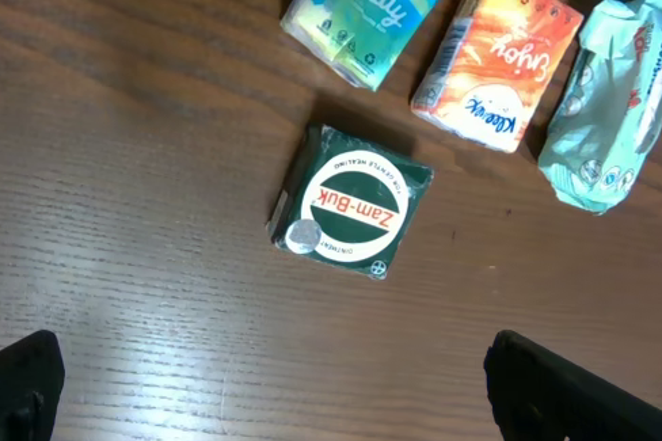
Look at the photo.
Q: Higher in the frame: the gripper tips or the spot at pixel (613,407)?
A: The gripper tips.
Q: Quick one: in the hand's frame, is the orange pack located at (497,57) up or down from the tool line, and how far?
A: 43 mm up.
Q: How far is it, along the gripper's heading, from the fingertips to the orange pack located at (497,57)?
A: Approximately 142 mm.
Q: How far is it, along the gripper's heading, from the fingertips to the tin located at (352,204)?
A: Approximately 115 mm.
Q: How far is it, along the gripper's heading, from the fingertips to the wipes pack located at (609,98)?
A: Approximately 163 mm.
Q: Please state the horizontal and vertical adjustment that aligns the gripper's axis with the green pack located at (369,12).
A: 42 mm right / 62 mm up.
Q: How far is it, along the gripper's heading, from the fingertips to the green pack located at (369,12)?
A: Approximately 129 mm.
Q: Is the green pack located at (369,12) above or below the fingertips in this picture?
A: Above.
